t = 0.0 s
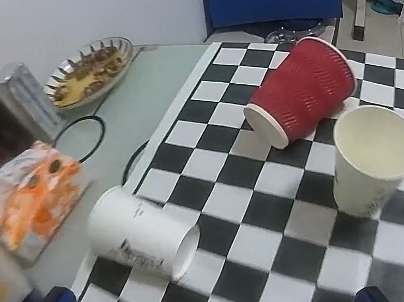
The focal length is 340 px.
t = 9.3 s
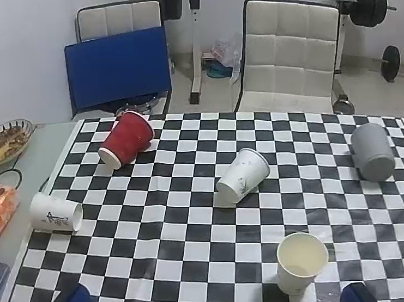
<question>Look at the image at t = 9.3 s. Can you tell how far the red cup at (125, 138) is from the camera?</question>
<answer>0.69m</answer>
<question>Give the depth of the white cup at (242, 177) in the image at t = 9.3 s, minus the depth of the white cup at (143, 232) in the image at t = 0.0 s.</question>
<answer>0.32m</answer>
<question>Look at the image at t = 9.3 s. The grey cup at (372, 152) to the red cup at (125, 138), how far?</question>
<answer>0.51m</answer>
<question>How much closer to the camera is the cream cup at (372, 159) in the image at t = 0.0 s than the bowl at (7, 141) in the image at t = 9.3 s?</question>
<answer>0.54m</answer>
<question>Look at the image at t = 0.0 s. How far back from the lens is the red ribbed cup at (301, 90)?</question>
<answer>0.32m</answer>
